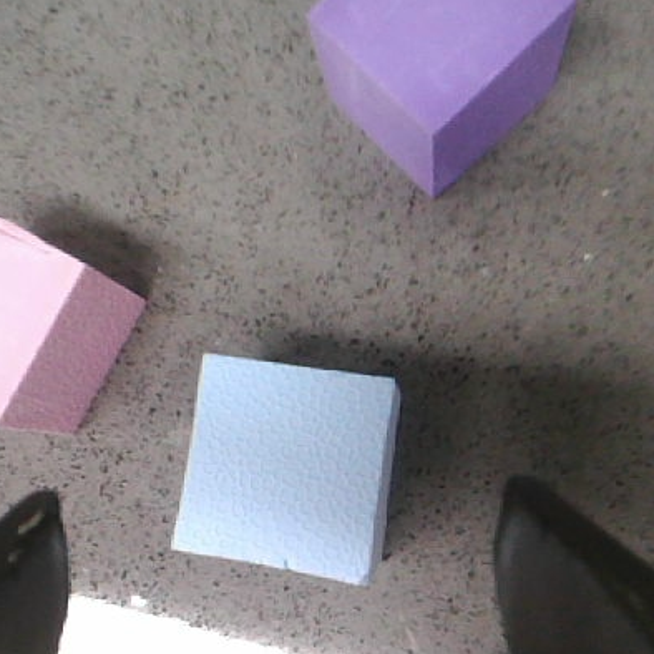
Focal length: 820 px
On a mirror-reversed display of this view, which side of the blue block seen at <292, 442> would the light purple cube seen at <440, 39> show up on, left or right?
left
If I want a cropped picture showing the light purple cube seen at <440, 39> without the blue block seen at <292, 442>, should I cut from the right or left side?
left
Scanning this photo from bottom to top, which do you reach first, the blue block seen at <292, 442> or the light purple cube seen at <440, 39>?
the blue block
